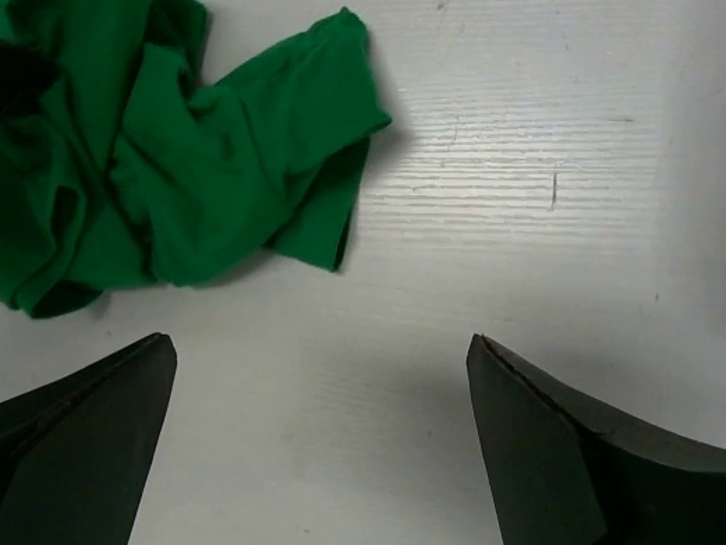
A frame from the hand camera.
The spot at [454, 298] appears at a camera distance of 26.1 cm.
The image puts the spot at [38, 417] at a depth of 8.5 cm.
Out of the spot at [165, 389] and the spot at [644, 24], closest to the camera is the spot at [165, 389].
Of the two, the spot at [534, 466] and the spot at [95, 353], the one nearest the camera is the spot at [534, 466].
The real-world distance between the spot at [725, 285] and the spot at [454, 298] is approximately 11.1 cm.
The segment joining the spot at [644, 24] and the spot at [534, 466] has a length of 20.9 cm.
